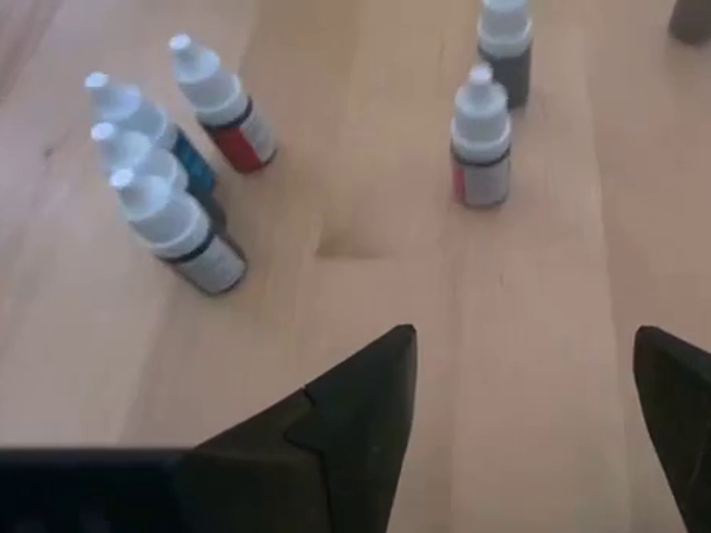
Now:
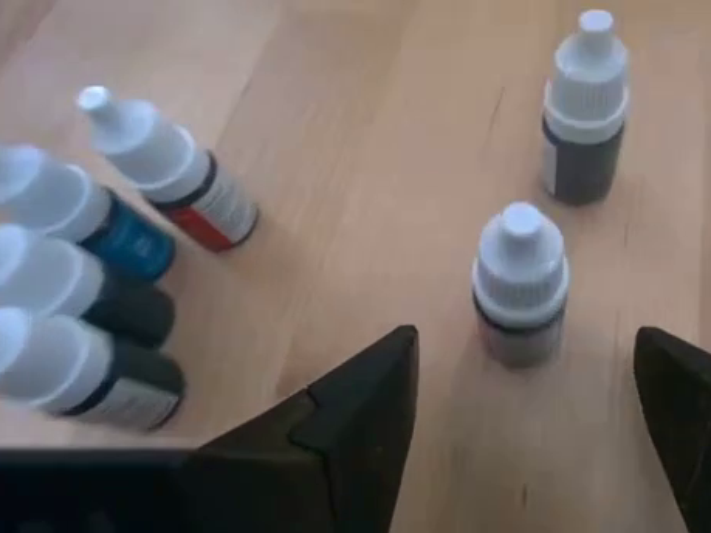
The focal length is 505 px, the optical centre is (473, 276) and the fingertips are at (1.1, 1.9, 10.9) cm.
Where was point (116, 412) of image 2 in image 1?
[206, 269]
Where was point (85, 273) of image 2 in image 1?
[179, 174]
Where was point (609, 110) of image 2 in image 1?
[521, 30]
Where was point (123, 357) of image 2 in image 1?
[212, 228]
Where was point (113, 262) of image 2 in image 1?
[189, 172]
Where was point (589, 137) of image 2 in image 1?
[511, 50]
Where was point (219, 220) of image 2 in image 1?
[253, 143]
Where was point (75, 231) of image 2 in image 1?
[165, 143]
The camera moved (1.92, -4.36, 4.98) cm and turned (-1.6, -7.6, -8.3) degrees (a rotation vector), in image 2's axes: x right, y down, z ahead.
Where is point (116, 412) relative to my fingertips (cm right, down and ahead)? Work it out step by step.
In image 1: (206, 269)
Lens distortion: small
Without the rotation = (206, 269) rotated by (1.6, 7.6, 8.3) degrees = (290, 224)
Shift in y = 224 − 412 = -188 px
Pixels from centre = 224 − 276 = -52 px
Depth = (focal length × move down − pixels from centre × move ahead) / shift = (505 × (-4.36) − (-52) × 4.98) / (-188) = (-2201.8 − (-258.96)) / (-188) = -1942.84 / (-188) = 10.3 cm
Right of the camera = (x − centre x) × depth / focal length = (116 − 473) × 10.3 / 505 = -7.3 cm
Down from the camera = (y − centre y) × depth / focal length = (412 − 276) × 10.3 / 505 = 2.8 cm
From the fingertips = (right, down, depth) − fingertips = (-7.3, 2.8, 10.3) − (1.1, 1.9, 10.9) = (-8.4, 0.9, -0.6) cm
Between the fingers? no
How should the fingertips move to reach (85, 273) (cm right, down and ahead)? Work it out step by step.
In image 1: (179, 174)
Lens distortion: small
Without the rotation = (179, 174) rotated by (1.6, 7.6, 8.3) degrees = (278, 132)
Shift in x = 278 − 85 = 193 px
Pixels from centre = 278 − 473 = -195 px
Depth = (focal length × move right − pixels from centre × move ahead) / shift = (505 × 1.92 − (-195) × 4.98) / 193 = (969.6 − (-971.1)) / 193 = 1940.7 / 193 = 10.1 cm
Right of the camera = (x − centre x) × depth / focal length = (85 − 473) × 10.1 / 505 = -7.8 cm
Down from the camera = (y − centre y) × depth / focal length = (273 − 276) × 10.1 / 505 = -0.1 cm
From the fingertips = (right, down, depth) − fingertips = (-7.8, -0.1, 10.1) − (1.1, 1.9, 10.9) = (-8.9, -2.0, -0.8) cm
Between the fingers? no
